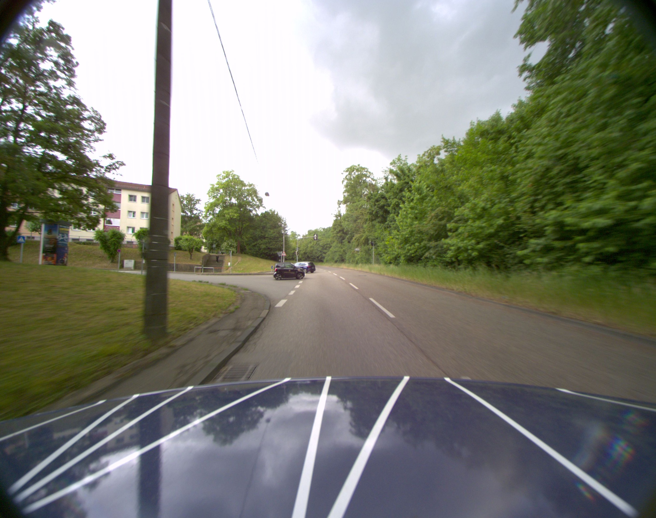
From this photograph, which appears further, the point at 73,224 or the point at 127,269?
the point at 127,269

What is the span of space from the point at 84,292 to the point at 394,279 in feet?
50.4

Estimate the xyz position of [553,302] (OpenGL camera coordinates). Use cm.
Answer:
(537, -98, -551)

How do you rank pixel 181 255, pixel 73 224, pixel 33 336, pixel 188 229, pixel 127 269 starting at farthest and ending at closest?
pixel 188 229, pixel 181 255, pixel 127 269, pixel 73 224, pixel 33 336

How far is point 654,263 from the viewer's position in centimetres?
453

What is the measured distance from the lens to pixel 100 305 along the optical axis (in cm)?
558

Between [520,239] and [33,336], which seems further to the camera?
[520,239]

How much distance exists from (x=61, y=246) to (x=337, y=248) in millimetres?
36629

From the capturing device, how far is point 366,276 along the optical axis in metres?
21.2

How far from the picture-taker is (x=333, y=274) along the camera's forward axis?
26.5 metres

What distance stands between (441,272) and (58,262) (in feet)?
88.9

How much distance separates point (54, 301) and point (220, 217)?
58763mm

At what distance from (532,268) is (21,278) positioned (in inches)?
668

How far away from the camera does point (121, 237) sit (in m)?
32.8

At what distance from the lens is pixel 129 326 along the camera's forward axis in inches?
182

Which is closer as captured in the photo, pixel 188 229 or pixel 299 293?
pixel 299 293

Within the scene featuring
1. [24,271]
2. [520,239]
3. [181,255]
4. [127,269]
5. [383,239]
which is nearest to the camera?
[520,239]

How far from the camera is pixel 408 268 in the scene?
45.8 ft

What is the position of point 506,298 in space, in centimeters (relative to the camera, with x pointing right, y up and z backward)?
(522, -108, -679)

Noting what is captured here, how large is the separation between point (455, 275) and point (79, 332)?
38.4ft

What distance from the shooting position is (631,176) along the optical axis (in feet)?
16.4

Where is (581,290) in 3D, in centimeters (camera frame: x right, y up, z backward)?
(550, -63, -502)

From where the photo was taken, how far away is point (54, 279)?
838cm
